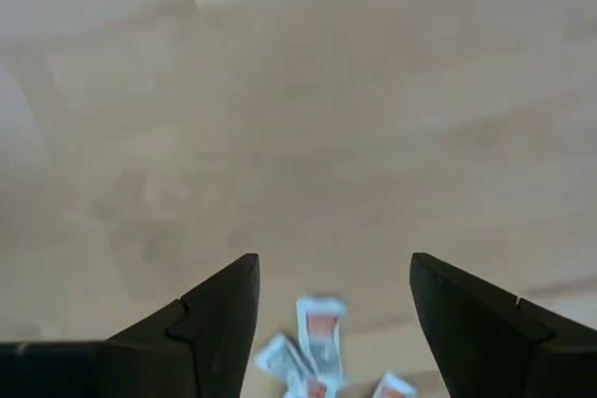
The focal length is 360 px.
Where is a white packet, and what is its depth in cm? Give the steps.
Position in the image: (321, 311)
Endpoints: (298, 340), (339, 342)
Size in the image = √((339 - 298)² + (342 - 340)²) = 41 px
Actual size ≈ 2.5 cm
Distance = focal length × actual size / size in the image = 360 × 2.5 / 41 = 22.0 cm
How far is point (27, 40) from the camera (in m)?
0.161
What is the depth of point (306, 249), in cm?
20.0
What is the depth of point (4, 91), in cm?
16.7
